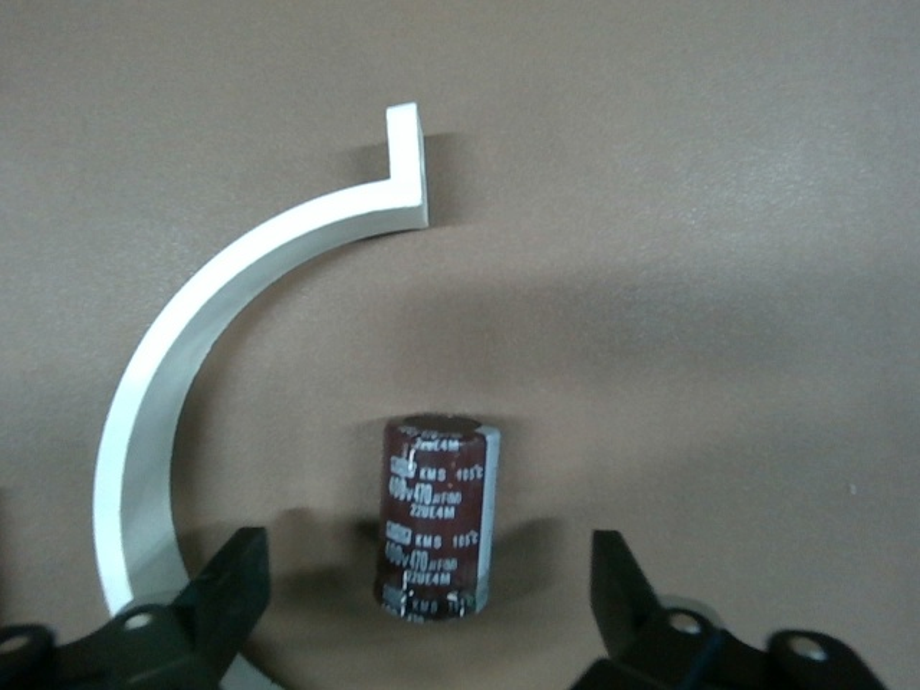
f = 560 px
### Suppose the white curved strip at (186, 360) were carried across to the other side of the gripper. Would the gripper then be to the right of it, as the camera sees it?
no

### If the arm picks up objects in order from the right of the image to the left, which does it grab first, the electrolytic capacitor at (440, 518) or the white curved strip at (186, 360)?
the electrolytic capacitor

